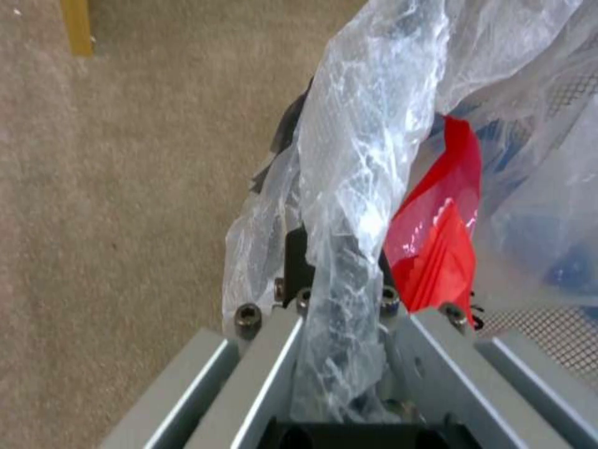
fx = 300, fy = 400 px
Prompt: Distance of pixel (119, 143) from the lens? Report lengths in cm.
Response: The depth is 43.7 cm.

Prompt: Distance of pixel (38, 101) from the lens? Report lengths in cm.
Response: The depth is 40.5 cm.

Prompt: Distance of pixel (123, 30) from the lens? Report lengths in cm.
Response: The depth is 47.5 cm.

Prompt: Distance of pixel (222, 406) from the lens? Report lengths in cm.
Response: The depth is 6.4 cm.

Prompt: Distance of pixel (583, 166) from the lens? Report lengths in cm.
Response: The depth is 18.5 cm.

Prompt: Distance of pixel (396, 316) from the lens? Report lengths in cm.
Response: The depth is 10.0 cm.

